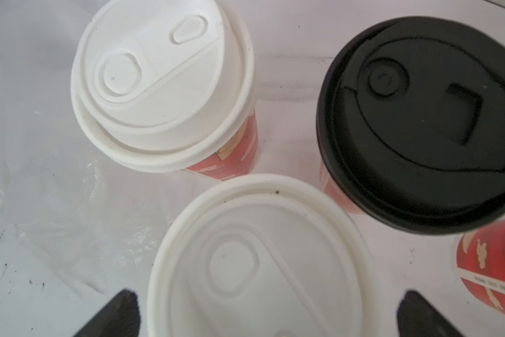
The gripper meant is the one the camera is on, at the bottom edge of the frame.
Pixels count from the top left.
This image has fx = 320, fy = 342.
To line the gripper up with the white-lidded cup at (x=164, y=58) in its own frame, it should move 0.045m to the left and 0.053m up.
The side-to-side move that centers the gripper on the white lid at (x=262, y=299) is 0.002m to the left.
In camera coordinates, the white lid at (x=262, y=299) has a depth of 0.108m.
